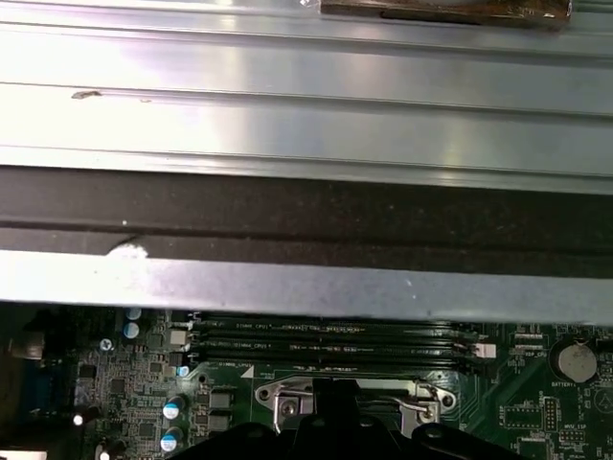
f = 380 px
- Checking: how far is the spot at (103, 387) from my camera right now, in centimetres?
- 19.1 cm.
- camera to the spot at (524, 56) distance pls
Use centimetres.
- 24.4 cm.
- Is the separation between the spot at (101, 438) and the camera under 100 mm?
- No.
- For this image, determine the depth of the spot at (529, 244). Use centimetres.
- 5.2 cm.
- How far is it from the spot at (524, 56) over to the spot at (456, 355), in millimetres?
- 196 mm.
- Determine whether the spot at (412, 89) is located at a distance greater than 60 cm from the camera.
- No.
